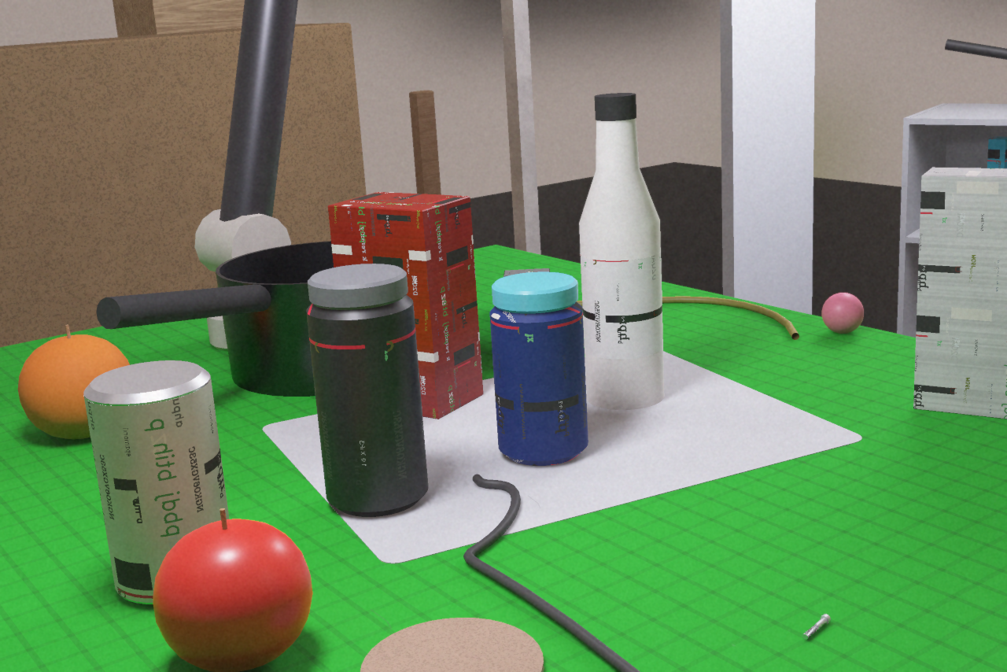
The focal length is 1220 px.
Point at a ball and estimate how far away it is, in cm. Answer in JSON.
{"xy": [842, 313], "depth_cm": 105.6}
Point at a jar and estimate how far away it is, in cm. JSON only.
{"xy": [539, 368], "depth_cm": 79.5}
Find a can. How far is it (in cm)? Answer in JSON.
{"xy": [153, 464], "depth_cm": 63.4}
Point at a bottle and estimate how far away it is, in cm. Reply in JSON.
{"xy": [621, 268], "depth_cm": 88.7}
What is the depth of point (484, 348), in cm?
109.6
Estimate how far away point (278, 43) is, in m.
1.107
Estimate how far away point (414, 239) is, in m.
0.887
